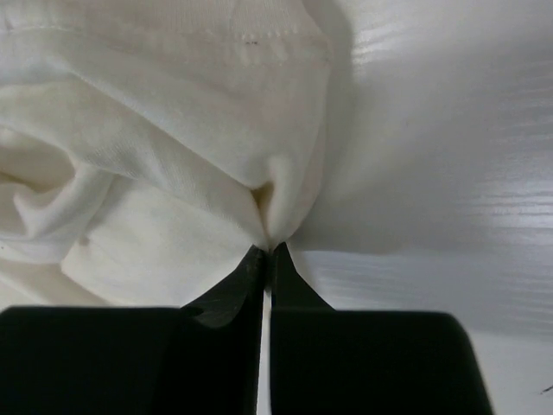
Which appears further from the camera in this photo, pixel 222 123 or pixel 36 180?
pixel 36 180

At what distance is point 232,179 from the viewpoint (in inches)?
5.26

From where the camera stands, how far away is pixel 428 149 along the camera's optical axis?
0.107m

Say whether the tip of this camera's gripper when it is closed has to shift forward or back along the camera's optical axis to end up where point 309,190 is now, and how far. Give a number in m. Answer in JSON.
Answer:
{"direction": "back", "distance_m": 0.020}

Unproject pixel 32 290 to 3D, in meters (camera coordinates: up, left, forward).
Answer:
(-0.054, 0.160, 0.213)

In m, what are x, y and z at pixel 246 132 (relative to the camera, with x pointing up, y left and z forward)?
(0.026, 0.013, 0.121)

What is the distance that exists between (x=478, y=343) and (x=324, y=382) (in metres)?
0.137

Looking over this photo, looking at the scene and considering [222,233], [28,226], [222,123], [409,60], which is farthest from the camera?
[28,226]

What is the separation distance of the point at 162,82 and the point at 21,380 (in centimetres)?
11.3

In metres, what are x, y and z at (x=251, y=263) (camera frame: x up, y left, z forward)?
(-0.020, 0.011, 0.115)

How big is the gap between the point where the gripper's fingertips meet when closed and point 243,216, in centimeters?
2.3

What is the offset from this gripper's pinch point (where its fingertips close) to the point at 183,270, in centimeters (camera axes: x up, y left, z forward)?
(-1.4, 4.5, 2.2)

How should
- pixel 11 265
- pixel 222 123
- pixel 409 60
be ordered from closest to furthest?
pixel 409 60 → pixel 222 123 → pixel 11 265

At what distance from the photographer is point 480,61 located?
91 mm

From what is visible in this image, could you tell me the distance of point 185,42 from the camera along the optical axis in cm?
11.9

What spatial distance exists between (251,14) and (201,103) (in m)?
0.034

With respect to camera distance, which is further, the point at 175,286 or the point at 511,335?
the point at 175,286

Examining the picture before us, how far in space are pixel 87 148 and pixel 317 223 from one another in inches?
3.83

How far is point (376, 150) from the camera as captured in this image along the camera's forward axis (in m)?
0.113

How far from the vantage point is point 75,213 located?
6.51 inches

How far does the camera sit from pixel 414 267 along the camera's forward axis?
13.0 centimetres

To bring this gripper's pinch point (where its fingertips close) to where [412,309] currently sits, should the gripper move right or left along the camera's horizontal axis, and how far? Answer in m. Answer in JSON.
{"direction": "right", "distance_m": 0.059}

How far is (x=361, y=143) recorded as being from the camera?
11.4 cm

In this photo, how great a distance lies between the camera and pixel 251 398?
0.077 metres

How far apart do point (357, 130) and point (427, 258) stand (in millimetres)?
55

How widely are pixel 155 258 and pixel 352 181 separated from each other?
0.110m

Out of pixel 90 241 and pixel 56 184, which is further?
pixel 90 241
